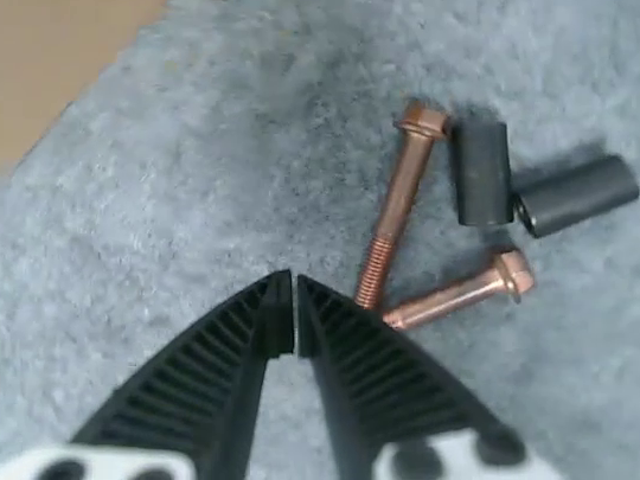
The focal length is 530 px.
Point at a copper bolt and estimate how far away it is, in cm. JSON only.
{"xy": [509, 275], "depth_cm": 17.3}
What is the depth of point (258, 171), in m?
0.203
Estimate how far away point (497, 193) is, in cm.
17.4
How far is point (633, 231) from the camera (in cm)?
18.2
